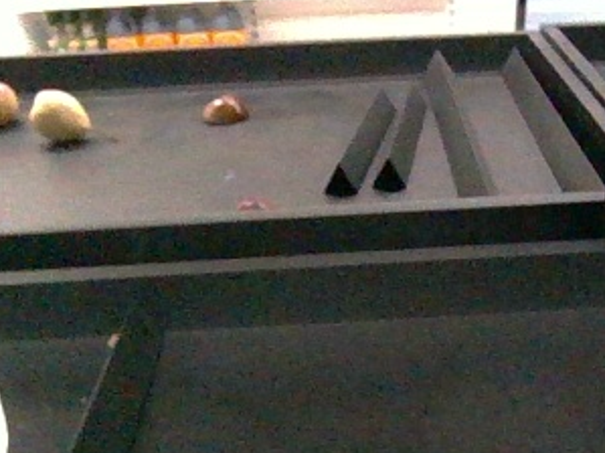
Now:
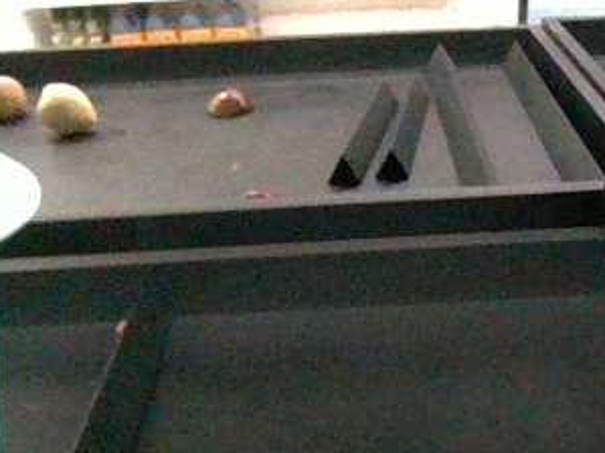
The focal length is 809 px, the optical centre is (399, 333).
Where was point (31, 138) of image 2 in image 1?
[23, 146]
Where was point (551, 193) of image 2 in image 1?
[551, 204]
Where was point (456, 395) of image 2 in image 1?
[454, 413]
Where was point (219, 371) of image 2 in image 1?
[212, 387]
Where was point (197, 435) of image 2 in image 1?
out of view
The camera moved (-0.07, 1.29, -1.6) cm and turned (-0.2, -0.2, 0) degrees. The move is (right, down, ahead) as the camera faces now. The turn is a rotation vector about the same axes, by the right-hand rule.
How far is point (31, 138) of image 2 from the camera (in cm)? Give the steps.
Same point in image 1: (23, 146)
Lens distortion: small
Corrected for the turn = (23, 146) rotated by (0.2, 0.2, 0) degrees = (26, 143)
Shift in x = 26 − 31 = -5 px, too small to triangulate
Estimated depth ≈ 130.2 cm
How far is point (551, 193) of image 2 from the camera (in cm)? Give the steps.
Same point in image 1: (551, 204)
Lens distortion: small
Corrected for the turn = (551, 204) rotated by (0.2, 0.2, 0) degrees = (554, 201)
Shift in y = 201 − 193 = 8 px, too small to triangulate
Estimated depth ≈ 91.6 cm
